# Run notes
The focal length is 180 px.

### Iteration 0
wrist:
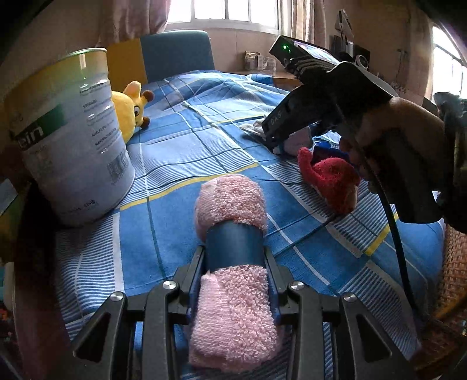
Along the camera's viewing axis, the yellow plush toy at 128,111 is 8.4 inches out.

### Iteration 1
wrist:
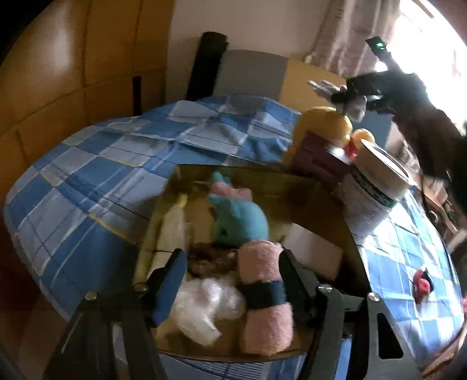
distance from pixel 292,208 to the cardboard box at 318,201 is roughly 2.1 inches
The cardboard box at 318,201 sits 12.5 inches from the camera.
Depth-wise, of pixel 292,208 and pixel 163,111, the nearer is pixel 292,208.

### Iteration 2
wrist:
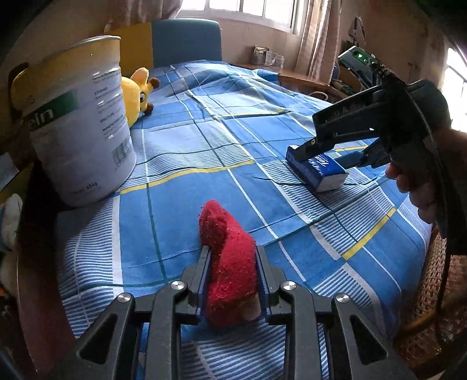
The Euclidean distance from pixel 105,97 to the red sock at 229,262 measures 6.9 inches.
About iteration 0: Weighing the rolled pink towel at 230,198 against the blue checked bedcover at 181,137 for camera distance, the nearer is the rolled pink towel.
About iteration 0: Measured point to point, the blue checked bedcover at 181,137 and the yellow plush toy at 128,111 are 4.0 inches apart.
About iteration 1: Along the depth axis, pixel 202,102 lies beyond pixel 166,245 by 19.0 inches.
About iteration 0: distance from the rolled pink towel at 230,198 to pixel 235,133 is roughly 7.7 inches
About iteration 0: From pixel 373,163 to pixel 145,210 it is 8.2 inches.
